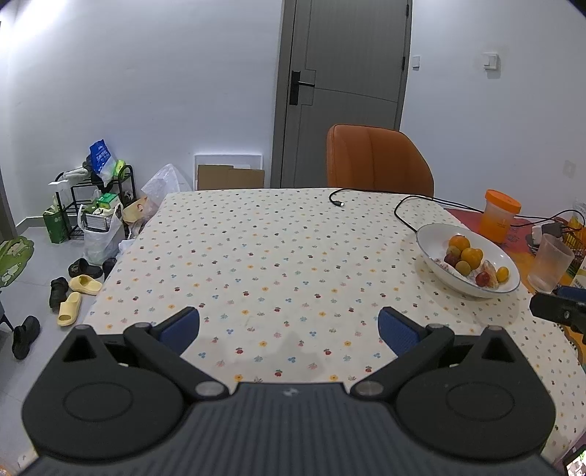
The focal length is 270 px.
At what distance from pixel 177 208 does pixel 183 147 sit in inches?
53.18

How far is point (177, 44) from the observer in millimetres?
1275

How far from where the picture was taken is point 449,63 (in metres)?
1.07

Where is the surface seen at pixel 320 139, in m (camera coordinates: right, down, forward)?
(0.200, -0.716, 1.742)

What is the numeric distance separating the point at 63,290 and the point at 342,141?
1604 mm

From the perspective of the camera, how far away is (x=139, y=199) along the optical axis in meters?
1.64

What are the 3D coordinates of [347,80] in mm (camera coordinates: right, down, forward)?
(376, -1092, 1543)

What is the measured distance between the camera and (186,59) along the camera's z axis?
1.35 m

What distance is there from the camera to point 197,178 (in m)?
1.72

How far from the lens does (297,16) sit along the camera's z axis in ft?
4.19

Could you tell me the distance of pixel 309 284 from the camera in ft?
1.19

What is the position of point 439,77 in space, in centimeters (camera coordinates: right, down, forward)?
(87.3, -98.9, 120.0)

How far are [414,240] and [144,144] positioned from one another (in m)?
1.79

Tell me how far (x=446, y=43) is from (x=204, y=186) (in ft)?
5.89

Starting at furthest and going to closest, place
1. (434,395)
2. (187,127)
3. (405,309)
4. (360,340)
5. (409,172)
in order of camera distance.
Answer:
(187,127), (409,172), (405,309), (360,340), (434,395)

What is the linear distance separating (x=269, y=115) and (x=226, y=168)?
0.45 metres

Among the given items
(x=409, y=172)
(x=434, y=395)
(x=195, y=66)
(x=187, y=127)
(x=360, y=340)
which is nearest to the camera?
(x=434, y=395)

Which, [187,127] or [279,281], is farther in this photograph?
[187,127]

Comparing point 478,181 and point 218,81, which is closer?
point 478,181

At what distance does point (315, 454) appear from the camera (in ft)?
0.13

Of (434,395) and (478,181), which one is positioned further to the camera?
(478,181)

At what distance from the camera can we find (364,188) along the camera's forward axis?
2.758 ft

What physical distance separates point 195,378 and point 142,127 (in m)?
1.94
